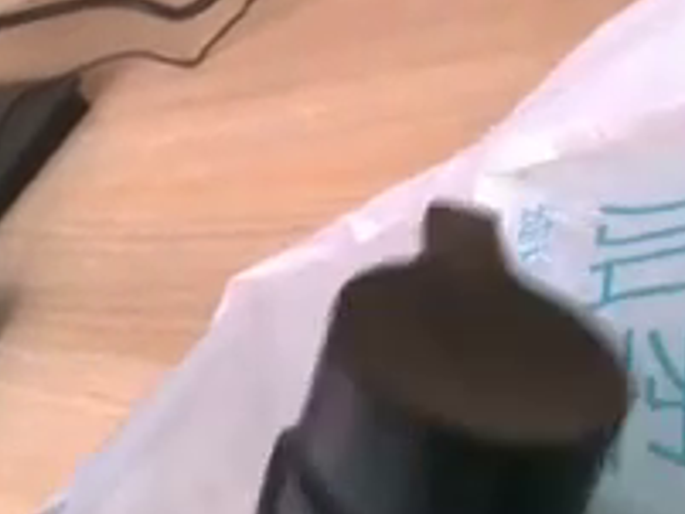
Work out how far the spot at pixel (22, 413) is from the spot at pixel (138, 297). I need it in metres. Approx. 0.061 metres
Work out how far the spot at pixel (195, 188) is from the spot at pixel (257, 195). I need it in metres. Approx. 0.042 metres
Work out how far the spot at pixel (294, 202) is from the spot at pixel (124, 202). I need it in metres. Approx. 0.111 metres
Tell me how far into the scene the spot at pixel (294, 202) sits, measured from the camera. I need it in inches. Approx. 15.5 inches
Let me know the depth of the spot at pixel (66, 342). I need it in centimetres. Approx. 42.2 centimetres
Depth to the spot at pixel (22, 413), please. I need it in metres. Approx. 0.408 metres
